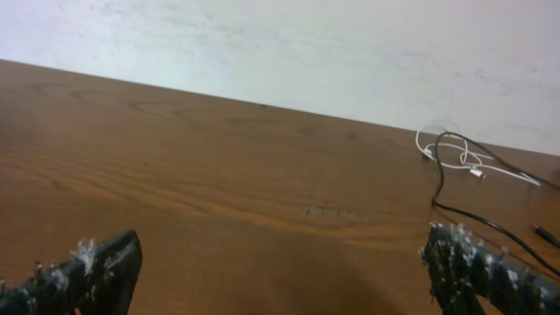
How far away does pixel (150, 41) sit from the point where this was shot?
578 mm.
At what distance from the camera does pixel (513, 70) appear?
528 mm.
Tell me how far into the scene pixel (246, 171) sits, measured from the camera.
410 mm.
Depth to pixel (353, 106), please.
598 mm.
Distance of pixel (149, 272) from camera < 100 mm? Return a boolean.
False
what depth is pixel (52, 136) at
418 mm.
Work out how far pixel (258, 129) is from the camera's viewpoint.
518 mm.
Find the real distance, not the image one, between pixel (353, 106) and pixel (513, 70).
296 mm.
